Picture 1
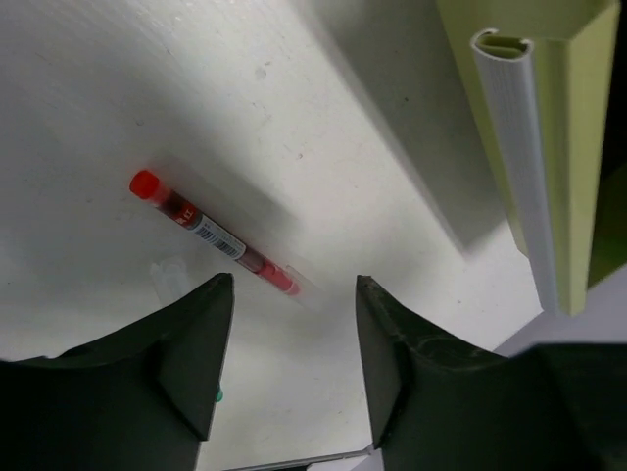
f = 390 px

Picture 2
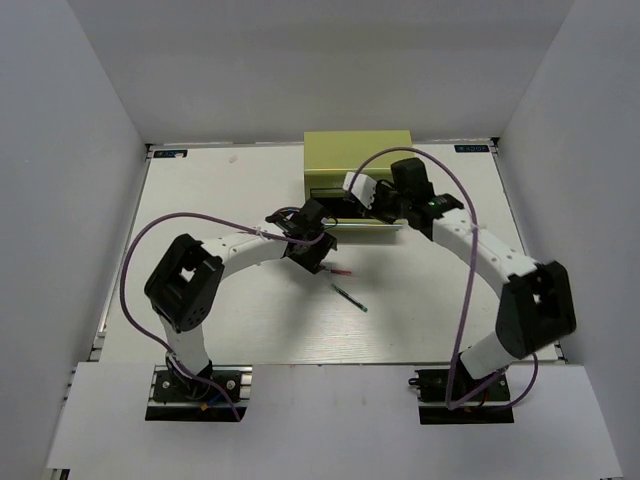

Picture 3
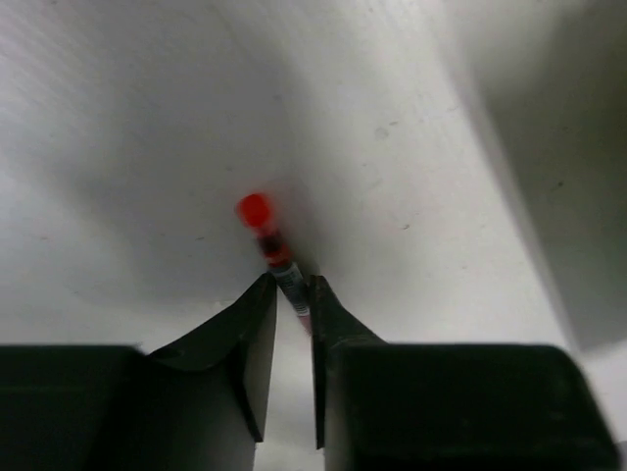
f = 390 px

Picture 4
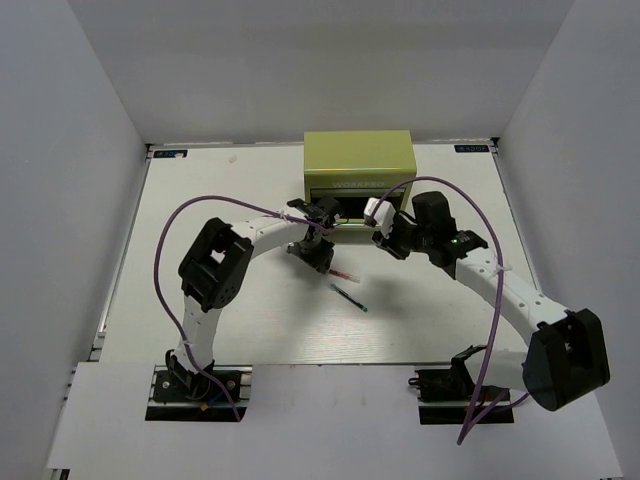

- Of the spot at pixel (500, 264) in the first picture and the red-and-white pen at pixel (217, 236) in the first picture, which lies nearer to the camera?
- That would be the red-and-white pen at pixel (217, 236) in the first picture.
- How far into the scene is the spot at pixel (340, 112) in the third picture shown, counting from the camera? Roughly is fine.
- It's about 10 cm away.
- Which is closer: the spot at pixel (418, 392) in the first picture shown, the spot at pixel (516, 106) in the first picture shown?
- The nearer one is the spot at pixel (418, 392) in the first picture shown.
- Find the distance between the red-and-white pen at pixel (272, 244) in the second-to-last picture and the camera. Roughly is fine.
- 13 cm from the camera.
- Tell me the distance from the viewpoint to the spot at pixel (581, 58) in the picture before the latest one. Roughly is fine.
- It's 10 cm away.
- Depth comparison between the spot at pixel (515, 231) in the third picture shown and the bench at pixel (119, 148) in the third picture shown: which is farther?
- The spot at pixel (515, 231) in the third picture shown is deeper.
